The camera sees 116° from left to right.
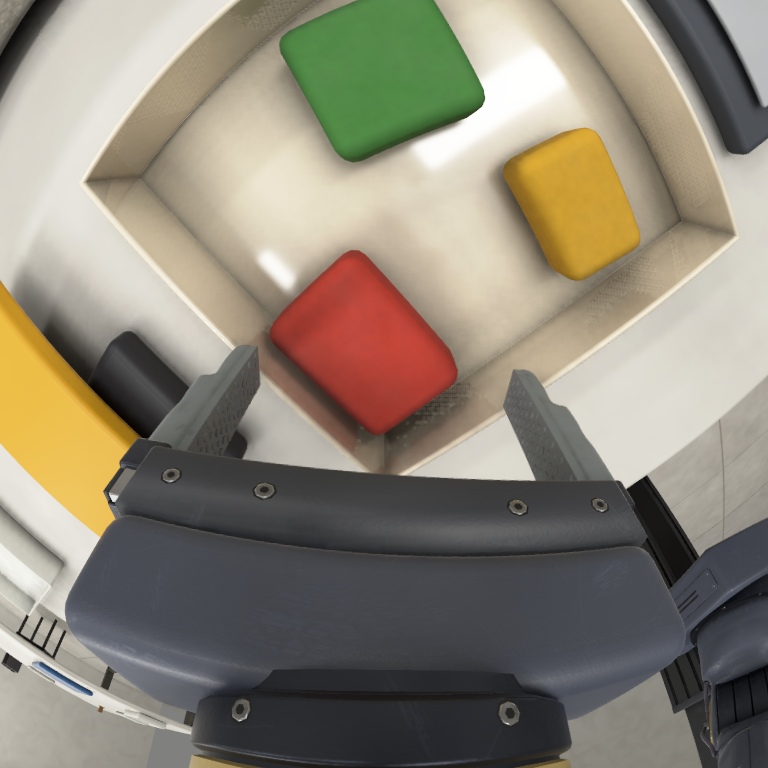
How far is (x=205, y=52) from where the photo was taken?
0.354 ft

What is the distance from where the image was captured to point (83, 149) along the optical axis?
0.153 metres

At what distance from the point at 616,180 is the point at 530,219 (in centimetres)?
4.9

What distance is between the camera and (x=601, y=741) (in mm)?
3487

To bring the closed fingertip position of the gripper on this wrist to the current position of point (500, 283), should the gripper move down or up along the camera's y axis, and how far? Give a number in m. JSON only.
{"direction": "up", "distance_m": 0.052}

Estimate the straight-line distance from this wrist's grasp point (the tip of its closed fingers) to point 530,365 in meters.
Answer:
0.081

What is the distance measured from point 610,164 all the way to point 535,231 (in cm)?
5.3

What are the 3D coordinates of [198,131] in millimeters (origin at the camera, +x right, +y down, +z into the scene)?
(-99, -134, 154)

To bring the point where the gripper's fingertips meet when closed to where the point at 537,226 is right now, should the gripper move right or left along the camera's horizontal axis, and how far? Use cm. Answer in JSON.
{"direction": "right", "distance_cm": 7.4}

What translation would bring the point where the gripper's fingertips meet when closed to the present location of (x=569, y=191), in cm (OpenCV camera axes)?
(8.3, -8.3, -2.2)

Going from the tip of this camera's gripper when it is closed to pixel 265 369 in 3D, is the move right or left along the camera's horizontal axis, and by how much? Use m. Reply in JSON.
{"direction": "left", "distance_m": 0.056}

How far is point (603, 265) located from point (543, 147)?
2.52 inches

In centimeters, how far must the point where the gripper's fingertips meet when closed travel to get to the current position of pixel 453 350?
7.0

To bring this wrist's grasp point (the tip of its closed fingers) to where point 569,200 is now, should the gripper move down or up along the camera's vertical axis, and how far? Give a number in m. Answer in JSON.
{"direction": "up", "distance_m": 0.080}

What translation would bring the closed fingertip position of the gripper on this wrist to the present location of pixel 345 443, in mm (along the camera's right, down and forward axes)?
(-21, 34, 31)

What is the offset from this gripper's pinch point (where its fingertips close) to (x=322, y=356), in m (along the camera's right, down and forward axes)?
(-0.030, -0.010, 0.020)

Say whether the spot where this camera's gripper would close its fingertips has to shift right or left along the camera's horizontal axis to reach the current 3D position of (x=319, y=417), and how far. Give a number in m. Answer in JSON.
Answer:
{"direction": "left", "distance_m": 0.033}

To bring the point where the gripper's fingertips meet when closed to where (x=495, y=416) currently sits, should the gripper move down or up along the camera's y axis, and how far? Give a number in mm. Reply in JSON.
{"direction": "down", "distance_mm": 19}

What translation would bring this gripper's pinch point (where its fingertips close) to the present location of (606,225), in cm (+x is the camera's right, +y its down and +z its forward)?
(10.5, -7.2, -1.6)

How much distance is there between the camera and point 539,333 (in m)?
0.203
